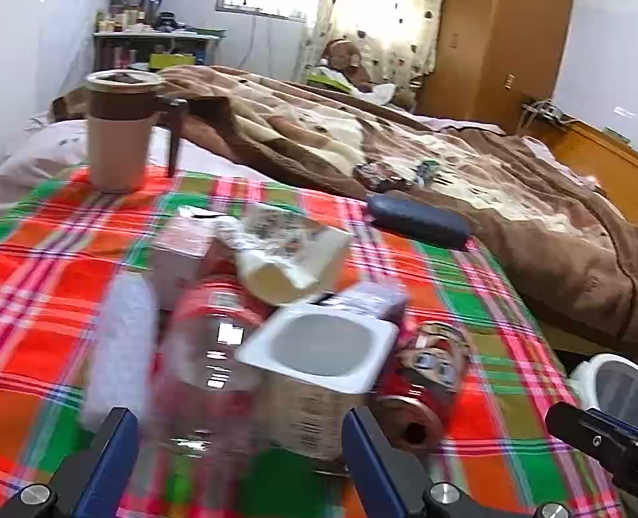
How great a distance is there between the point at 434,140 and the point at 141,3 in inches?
80.61

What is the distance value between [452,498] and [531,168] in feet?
5.810

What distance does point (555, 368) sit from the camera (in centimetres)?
33.5

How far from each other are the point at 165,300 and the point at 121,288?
3.7 cm

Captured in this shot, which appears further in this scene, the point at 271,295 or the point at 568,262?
the point at 568,262

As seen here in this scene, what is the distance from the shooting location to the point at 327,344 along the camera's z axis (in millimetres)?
194

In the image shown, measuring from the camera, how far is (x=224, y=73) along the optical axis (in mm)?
1608

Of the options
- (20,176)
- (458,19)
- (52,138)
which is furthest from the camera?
(458,19)

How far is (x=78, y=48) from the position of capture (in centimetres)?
170.8

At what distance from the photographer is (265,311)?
0.216 metres

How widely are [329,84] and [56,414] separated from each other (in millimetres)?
2516

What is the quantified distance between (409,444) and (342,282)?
17.4 cm

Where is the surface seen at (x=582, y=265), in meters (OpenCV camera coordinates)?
(0.648, -0.008, 0.834)

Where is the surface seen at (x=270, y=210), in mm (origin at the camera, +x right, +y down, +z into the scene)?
(-34, -34, 281)

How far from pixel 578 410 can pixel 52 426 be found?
27.6cm

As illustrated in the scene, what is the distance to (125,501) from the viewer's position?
0.481 feet

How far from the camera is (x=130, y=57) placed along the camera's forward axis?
208.8 cm

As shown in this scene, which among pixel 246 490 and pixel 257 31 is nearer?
pixel 246 490

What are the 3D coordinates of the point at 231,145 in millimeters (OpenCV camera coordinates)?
(-175, -240, 811)

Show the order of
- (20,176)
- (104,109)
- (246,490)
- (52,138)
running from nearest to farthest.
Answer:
(246,490) → (104,109) → (20,176) → (52,138)

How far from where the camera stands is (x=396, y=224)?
0.487 m

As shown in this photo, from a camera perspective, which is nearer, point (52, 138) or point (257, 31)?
point (52, 138)

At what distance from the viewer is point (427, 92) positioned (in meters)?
2.566
